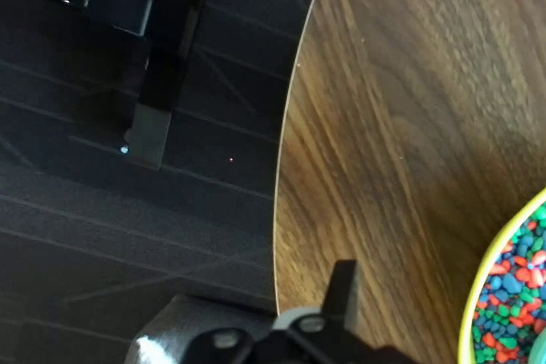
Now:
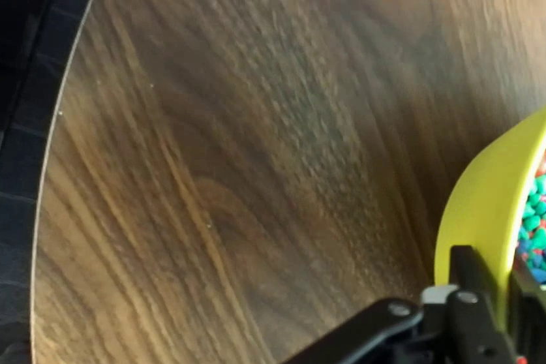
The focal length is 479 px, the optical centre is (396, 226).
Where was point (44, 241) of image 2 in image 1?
[284, 165]
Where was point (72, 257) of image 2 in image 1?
[302, 180]
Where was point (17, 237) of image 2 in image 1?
[182, 205]
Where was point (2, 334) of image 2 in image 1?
[171, 287]
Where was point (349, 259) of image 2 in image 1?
[512, 191]
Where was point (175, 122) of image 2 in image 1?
[379, 70]
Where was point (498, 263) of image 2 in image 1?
moved
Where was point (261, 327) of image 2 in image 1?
[437, 246]
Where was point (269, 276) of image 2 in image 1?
[445, 203]
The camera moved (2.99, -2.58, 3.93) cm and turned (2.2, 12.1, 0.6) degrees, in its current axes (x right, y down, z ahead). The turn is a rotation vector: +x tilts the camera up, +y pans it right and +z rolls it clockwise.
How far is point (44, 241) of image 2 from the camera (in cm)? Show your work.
Same point in image 1: (284, 165)
Lens distortion: small
Without the rotation = (284, 165) rotated by (-2.2, -12.1, -0.6) degrees = (170, 182)
Parallax in x = 170 - 44 = 126 px
Pixels from centre = 170 - 396 = -226 px
Depth = (focal length × move right - pixels from centre × move ahead) / parallax = (479 × 2.99 - (-226) × 3.93) / 126 = (1432.21 - (-888.18)) / 126 = 2320.39 / 126 = 18.4 cm
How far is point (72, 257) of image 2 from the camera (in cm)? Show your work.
Same point in image 1: (302, 180)
Lens distortion: small
Without the rotation = (302, 180) rotated by (-2.2, -12.1, -0.6) degrees = (191, 198)
Parallax in x = 191 - 72 = 119 px
Pixels from centre = 191 - 396 = -205 px
Depth = (focal length × move right - pixels from centre × move ahead) / parallax = (479 × 2.99 - (-205) × 3.93) / 119 = (1432.21 - (-805.65)) / 119 = 2237.86 / 119 = 18.8 cm
